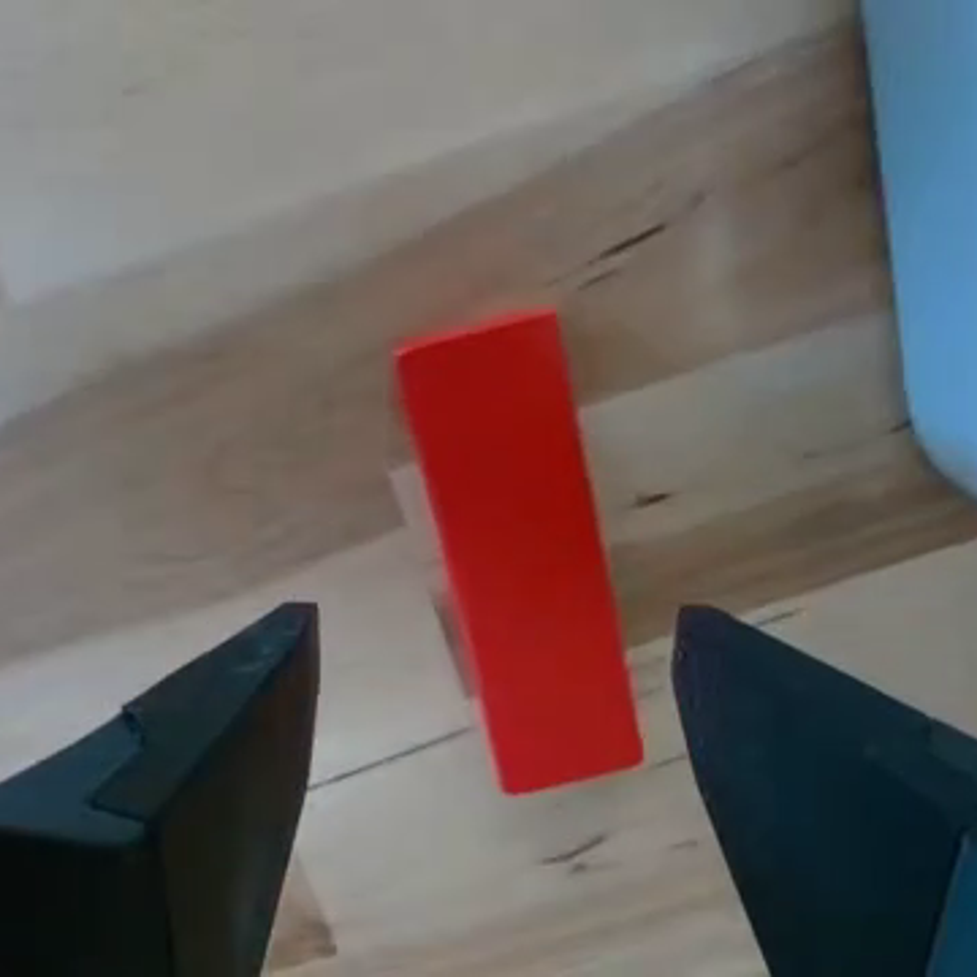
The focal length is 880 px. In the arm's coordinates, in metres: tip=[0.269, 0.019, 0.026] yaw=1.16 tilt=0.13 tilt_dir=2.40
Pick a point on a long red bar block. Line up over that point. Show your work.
Long red bar block: at (489, 405)
Spot straight below the gripper: (489, 574)
Offset right in the picture ≈ -0.001 m
Offset up in the picture ≈ 0.027 m
Picture right, in the arm's axes = (cos(yaw), sin(yaw)) = (cos(1.16), sin(1.16)) = (0.399, 0.917)
Picture up, in the arm's axes = (-sin(yaw), cos(yaw)) = (-0.917, 0.399)
Move = offset right × picture right + offset up × picture up = -0.001 × (0.399, 0.917) + 0.027 × (-0.917, 0.399) = (-0.025, 0.010) m
New position = tip + move = (0.269, 0.019) + (-0.025, 0.010) = (0.244, 0.029) m
Length of the move = √((-0.025)² + 0.010²) = 0.027 m
Lined up before moving (within 0.02 m)? 0.027 ≥ 0.02, so no
